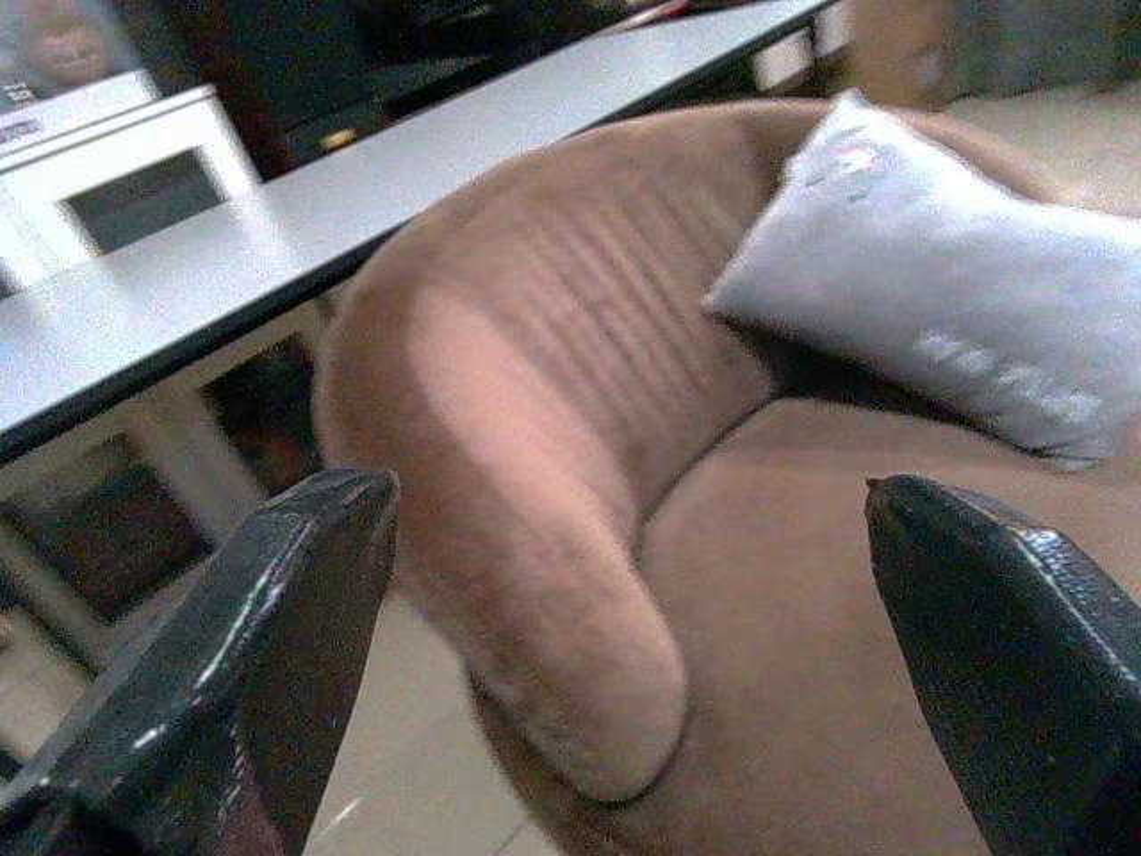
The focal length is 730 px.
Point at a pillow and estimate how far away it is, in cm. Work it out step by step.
Pixel: (992, 302)
Edges: (908, 386), (1001, 185)
Span in the image = sqrt((1001 - 908)^2 + (386 - 185)^2) = 221 px
Physical span ≈ 21.3 cm
Distance from the camera = focal length * physical span / span in the image = 730 * 21.3 / 221 = 70.4 cm
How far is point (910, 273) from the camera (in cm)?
68.5
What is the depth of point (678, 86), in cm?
100.4
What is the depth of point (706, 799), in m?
0.52
